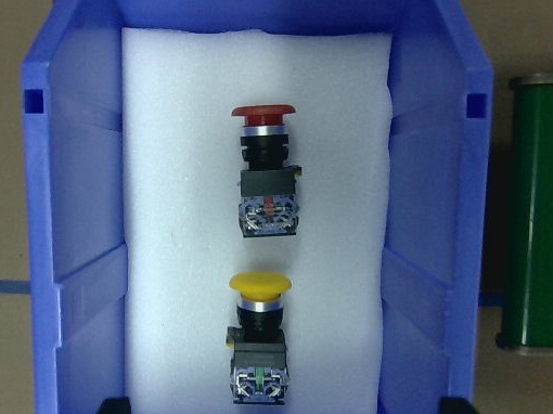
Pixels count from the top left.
Q: Hit the white foam from its right side, as seen in the image: would it move toward the picture's middle?
[A] yes
[B] no
A: B
Q: Which would use up more space in a suitcase: the yellow button at pixel [258, 286] or the white foam?
[A] the yellow button
[B] the white foam
A: B
Q: If a list named the yellow button at pixel [258, 286] as the bulky one and the white foam as the compact one, would the list contain an error?
[A] yes
[B] no
A: A
Q: Which has less clearance from the photo's bottom edge, the yellow button at pixel [258, 286] or the white foam?
[A] the white foam
[B] the yellow button
A: B
Q: Splitting the image down the middle, would the right piece hold more or less of the white foam than the left piece?
[A] less
[B] more
A: A
